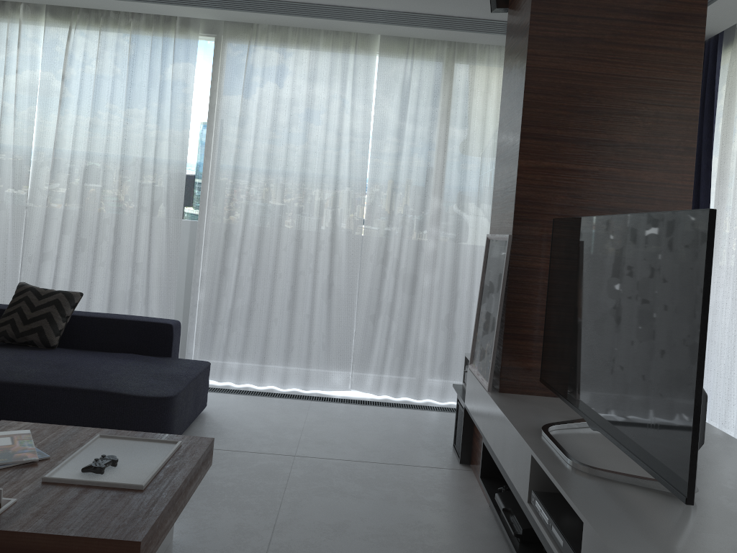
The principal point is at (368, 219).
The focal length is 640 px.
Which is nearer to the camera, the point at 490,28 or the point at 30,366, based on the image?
the point at 30,366

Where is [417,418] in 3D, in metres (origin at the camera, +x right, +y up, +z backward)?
(0.32, -1.27, -4.07)

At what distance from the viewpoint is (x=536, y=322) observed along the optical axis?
2826 millimetres

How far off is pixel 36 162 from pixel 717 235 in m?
4.55

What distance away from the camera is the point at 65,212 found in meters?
4.53

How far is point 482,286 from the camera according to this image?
329cm

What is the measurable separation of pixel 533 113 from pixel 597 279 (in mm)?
947

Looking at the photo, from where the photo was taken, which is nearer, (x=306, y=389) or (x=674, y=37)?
(x=674, y=37)

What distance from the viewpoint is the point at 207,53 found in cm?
468

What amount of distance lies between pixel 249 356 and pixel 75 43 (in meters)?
2.55

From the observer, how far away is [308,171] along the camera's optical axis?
4.49m

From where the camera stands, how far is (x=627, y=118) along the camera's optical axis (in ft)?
9.34

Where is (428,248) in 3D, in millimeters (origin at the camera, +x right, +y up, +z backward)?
(429, -207, -4534)

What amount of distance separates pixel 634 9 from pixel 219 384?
11.4ft

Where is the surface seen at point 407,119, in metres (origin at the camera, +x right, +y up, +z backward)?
(0.27, 0.71, -4.54)

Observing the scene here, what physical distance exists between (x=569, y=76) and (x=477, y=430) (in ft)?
5.82

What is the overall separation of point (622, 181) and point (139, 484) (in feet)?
7.43

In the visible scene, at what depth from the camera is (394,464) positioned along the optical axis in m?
3.23

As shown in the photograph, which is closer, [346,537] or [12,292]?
[346,537]

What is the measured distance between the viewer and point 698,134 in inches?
157

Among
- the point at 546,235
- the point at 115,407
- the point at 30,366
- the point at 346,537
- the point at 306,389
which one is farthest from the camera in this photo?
the point at 306,389

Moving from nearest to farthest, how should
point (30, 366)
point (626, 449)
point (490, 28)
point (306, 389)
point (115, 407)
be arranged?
1. point (626, 449)
2. point (115, 407)
3. point (30, 366)
4. point (490, 28)
5. point (306, 389)

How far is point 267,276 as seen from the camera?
14.8 ft
